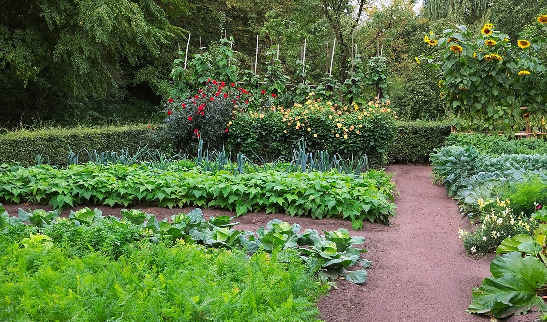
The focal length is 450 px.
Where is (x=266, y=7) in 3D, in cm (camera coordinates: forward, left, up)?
(2159, 32, 741)

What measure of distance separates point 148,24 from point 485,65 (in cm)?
996

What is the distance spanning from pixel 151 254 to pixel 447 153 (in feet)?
19.7

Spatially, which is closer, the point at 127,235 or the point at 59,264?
the point at 59,264

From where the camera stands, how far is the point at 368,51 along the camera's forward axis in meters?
20.2

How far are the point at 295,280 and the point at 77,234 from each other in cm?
179

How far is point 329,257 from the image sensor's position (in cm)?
351

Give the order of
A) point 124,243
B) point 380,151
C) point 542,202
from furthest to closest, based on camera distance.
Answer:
point 380,151, point 542,202, point 124,243

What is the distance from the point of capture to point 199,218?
13.9ft

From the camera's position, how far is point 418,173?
10539 millimetres

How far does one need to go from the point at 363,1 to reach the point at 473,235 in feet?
53.2

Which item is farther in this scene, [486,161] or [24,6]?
[24,6]

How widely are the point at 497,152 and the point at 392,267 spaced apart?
208 inches

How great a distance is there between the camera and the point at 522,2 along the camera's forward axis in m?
18.0

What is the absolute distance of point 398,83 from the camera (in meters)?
20.0

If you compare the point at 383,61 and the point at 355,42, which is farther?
the point at 355,42

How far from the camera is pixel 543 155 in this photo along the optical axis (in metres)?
7.11

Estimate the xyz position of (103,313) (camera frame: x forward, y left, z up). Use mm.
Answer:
(2092, 795, -713)

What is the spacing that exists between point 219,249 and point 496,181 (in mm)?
3954

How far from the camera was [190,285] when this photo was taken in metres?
2.31

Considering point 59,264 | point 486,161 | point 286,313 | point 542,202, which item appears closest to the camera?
point 286,313

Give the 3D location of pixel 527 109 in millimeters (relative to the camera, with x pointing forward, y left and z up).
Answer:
(10141, -5777, 1159)

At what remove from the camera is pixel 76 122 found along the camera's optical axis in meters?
15.2
